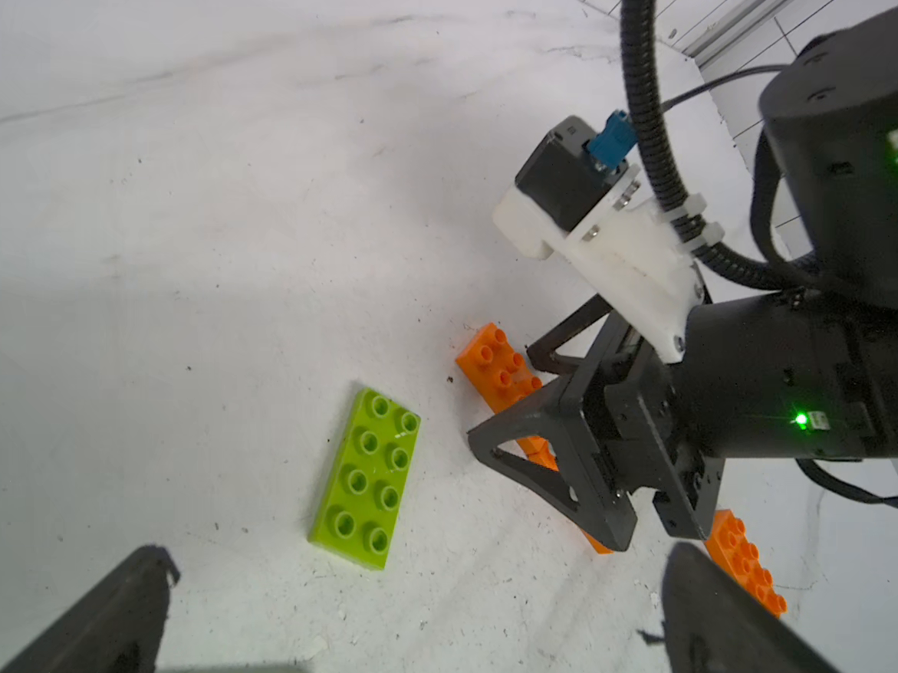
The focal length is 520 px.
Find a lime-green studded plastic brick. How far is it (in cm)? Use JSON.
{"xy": [356, 511], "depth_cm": 20.6}
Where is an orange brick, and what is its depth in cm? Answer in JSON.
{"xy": [735, 553], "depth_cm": 32.4}
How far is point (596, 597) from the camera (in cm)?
26.6
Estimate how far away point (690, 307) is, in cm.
20.3
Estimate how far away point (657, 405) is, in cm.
18.4
